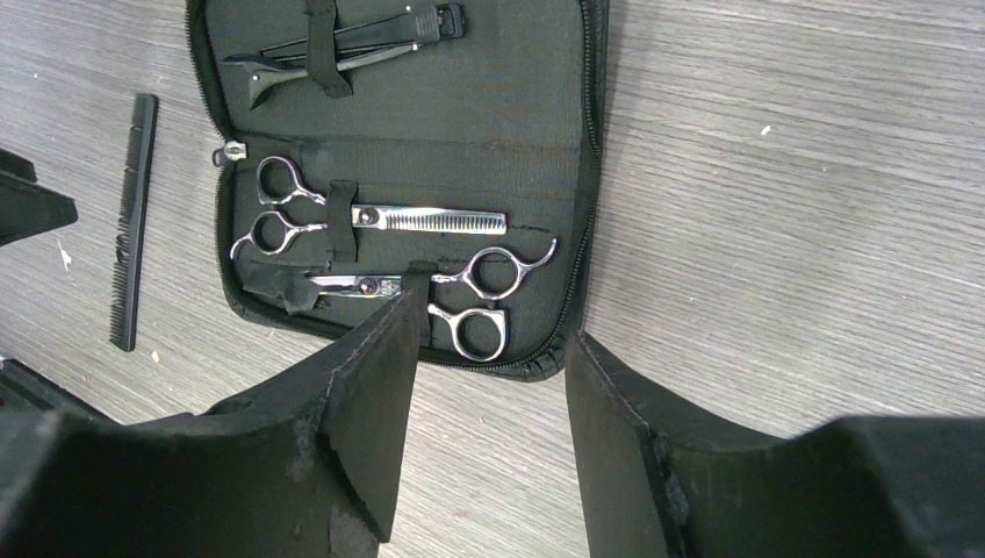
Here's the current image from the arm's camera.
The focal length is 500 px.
Operator: Lateral offset direction of the scissors at x=343, y=285 relative to the TCP: left or right? Tell me briefly.
Robot: With respect to the fingers, the scissors at x=343, y=285 is located on the left.
Operator: Is the black comb at x=145, y=105 within a radius of 0.7 m around the gripper fingertips? (Y/N)
Robot: Y
Operator: After a 0.2 m push forward along its pointing axis, is the end effector still shy of the scissors at x=343, y=285? (Y/N)
Robot: N
